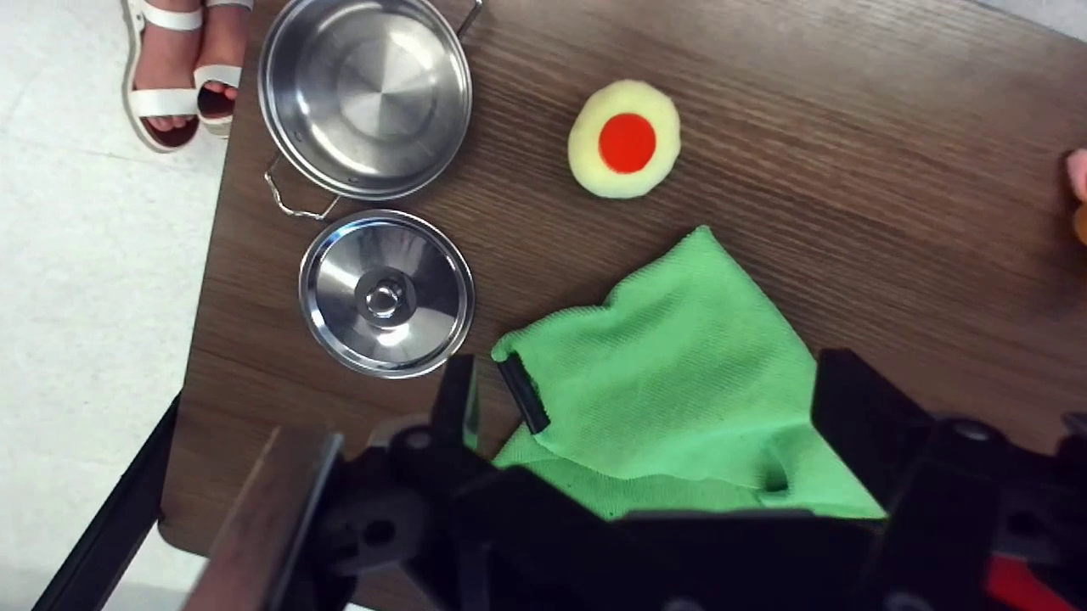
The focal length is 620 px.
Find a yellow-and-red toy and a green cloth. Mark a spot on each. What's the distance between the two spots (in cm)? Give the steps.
Yellow-and-red toy: pixel (624, 139), depth ≈ 28.2 cm
Green cloth: pixel (678, 364), depth ≈ 33.2 cm
Difference in the image plane ≈ 11.2 cm
Depth difference = 33.2 - 28.2 = 5.0 cm
Distance = √(difference in the image plane² + depth difference²) = √(11.2² + 5.0²) = 12.3 cm
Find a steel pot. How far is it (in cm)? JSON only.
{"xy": [364, 93], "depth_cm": 31.0}
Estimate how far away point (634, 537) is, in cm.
8.7
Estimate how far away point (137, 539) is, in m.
0.394
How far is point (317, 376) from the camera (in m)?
0.372
